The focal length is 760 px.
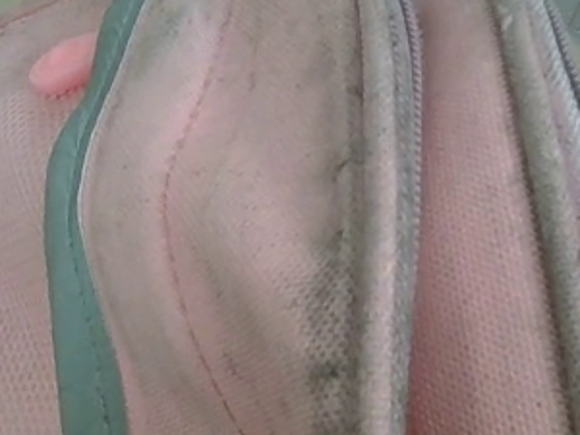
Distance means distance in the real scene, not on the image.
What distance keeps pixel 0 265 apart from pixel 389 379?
0.359 ft

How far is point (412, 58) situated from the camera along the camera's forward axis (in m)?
0.11

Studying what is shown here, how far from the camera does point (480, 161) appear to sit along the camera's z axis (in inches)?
3.97

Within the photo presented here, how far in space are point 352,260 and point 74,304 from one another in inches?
2.83

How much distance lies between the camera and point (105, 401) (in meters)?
0.14

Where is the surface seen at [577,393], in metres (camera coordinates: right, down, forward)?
(0.033, 0.020, 0.084)

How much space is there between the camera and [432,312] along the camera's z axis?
0.10 meters

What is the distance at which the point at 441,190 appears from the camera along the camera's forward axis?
0.10 metres

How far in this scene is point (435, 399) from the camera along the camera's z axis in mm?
93

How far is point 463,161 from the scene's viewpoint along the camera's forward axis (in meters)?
0.10

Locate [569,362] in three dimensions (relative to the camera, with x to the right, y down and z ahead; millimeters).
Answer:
(33, 17, 86)

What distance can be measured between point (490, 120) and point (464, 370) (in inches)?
1.35

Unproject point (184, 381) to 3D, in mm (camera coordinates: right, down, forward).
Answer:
(-17, 27, 126)

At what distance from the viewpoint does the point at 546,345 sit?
0.09 m

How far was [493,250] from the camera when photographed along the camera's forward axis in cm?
9.5
